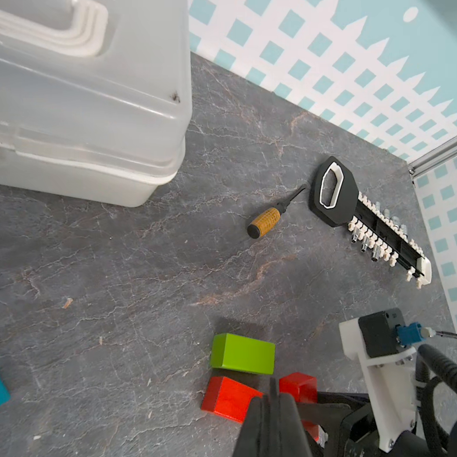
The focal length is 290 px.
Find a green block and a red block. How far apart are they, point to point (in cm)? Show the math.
Green block: at (240, 354), depth ~ 28.8 cm
Red block: at (229, 396), depth ~ 26.9 cm
Difference in the image plane ~ 3.1 cm
Depth difference = 28.8 - 26.9 = 1.9 cm
Total distance = sqrt(difference in the image plane**2 + depth difference**2) = sqrt(3.1**2 + 1.9**2) = 3.6 cm
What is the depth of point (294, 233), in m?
0.430
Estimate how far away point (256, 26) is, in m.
0.433
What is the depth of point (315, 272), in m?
0.432
